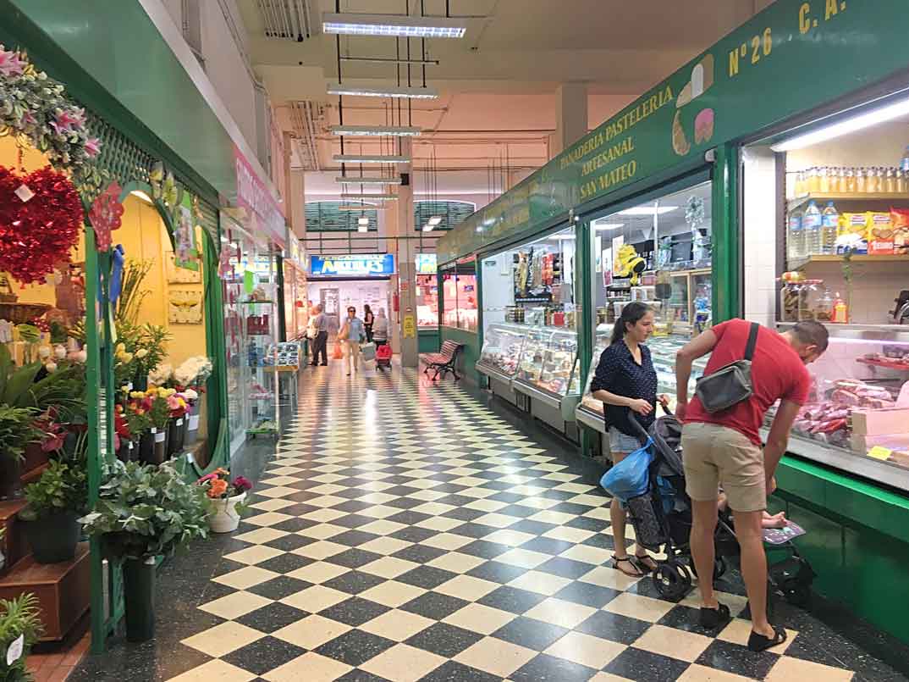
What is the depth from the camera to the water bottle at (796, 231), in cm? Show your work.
Edges: (793, 210), (795, 258)
Physical size parallel to the image plane ≈ 28.7 cm
Size in pixels = √((795 - 793)² + (258 - 210)²) = 48 px
Focal length ≈ 710 px
Depth = focal length · physical size / size in pixels = 710 · 28.7 / 48 = 424.5 cm
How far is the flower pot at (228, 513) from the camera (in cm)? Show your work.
Edges: (229, 496), (228, 533)
Physical size parallel to the image plane ≈ 25.2 cm
Size in pixels = √((229 - 228)² + (533 - 496)²) = 37 px
Depth = focal length · physical size / size in pixels = 710 · 25.2 / 37 = 483.6 cm
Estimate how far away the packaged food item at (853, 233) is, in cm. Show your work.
Edges: (853, 213), (854, 253)
Physical size parallel to the image plane ≈ 24.0 cm
Size in pixels = √((854 - 853)² + (253 - 213)²) = 40 px
Depth = focal length · physical size / size in pixels = 710 · 24.0 / 40 = 426.0 cm
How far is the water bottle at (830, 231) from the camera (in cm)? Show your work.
Edges: (830, 202), (828, 254)
Physical size parallel to the image plane ≈ 30.5 cm
Size in pixels = √((830 - 828)² + (254 - 202)²) = 52 px
Depth = focal length · physical size / size in pixels = 710 · 30.5 / 52 = 416.4 cm
